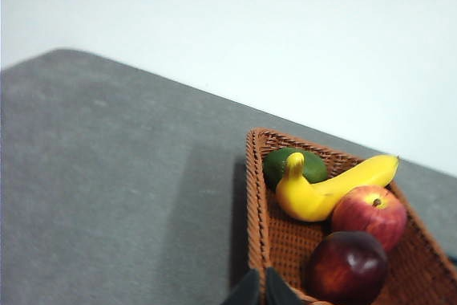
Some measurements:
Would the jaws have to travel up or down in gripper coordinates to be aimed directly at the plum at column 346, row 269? Down
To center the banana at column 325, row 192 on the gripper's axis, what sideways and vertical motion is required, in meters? 0.065 meters right / 0.065 meters down
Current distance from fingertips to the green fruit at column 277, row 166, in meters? 0.295 meters
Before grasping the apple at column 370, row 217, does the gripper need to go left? No
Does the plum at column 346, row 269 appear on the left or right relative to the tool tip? Right
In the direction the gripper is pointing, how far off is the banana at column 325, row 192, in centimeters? 25.6 centimeters
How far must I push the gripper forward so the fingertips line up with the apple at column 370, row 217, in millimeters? 205 millimeters
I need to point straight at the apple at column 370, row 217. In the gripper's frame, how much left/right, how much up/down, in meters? 0.100 meters right / 0.071 meters down
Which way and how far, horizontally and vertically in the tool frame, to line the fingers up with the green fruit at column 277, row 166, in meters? 0.015 meters right / 0.047 meters down
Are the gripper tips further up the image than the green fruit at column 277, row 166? No
